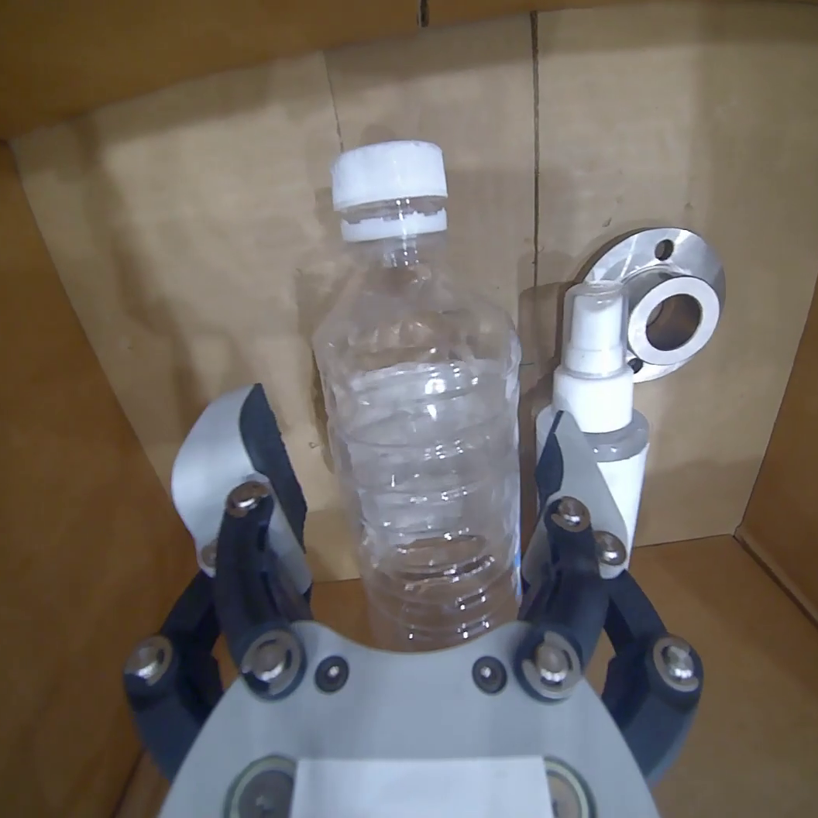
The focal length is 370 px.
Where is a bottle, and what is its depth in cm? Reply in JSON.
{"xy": [419, 359], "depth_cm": 11.2}
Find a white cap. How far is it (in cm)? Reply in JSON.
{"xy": [599, 370], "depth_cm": 12.9}
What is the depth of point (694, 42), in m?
0.106
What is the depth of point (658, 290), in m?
0.125
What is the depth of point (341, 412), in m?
0.119
